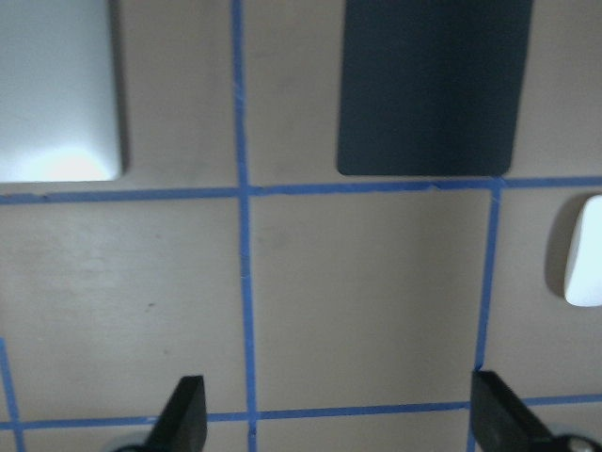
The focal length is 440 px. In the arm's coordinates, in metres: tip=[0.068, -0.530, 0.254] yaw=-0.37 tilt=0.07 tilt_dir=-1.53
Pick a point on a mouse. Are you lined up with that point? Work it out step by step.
Mouse: pixel (584, 263)
Spot straight below the gripper: (308, 240)
Gap right in the picture ≈ 0.267 m
Gap up in the picture ≈ -0.030 m
Picture right, in the arm's axes = (cos(yaw), sin(yaw)) = (cos(-0.37), sin(-0.37)) = (0.932, -0.362)
Picture up, in the arm's axes = (-sin(yaw), cos(yaw)) = (0.362, 0.932)
Move = gap right · picture right + gap up · picture up = 0.267 · (0.932, -0.362) + (-0.030) · (0.362, 0.932) = (0.238, -0.125) m
Goal = tip + move = (0.068, -0.530) + (0.238, -0.125) = (0.306, -0.655) m
Length of the move = √(0.238² + (-0.125)²) = 0.269 m
Lined up (within 0.02 m)? 0.269 ≥ 0.02, so no
